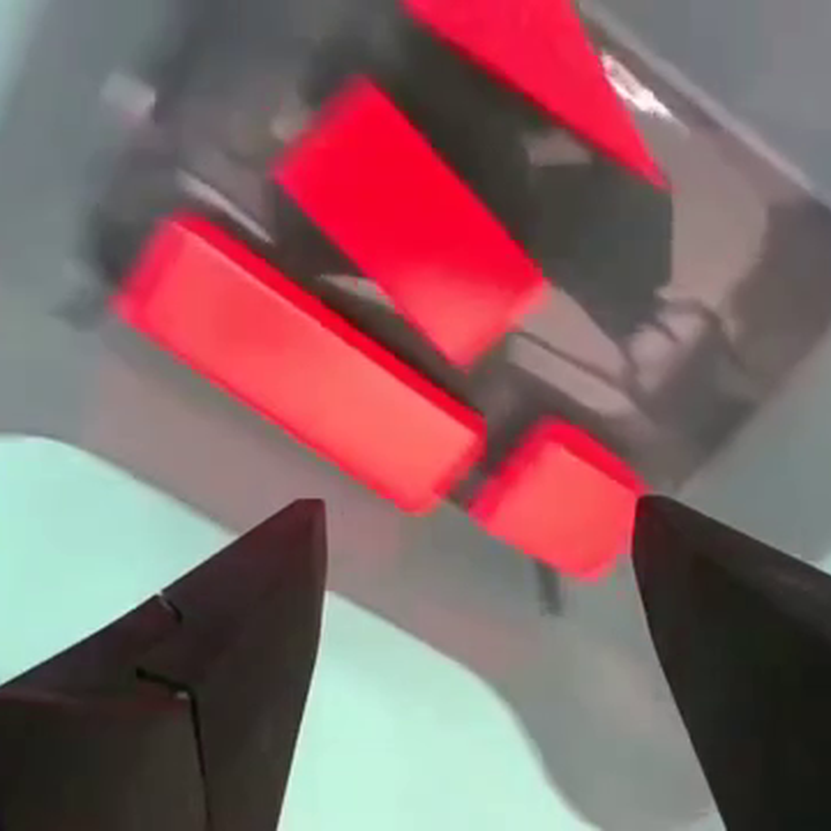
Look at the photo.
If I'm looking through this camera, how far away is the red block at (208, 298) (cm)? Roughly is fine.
around 18 centimeters

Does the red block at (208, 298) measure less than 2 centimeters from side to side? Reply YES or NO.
NO

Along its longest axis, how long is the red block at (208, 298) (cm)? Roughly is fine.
around 9 centimeters

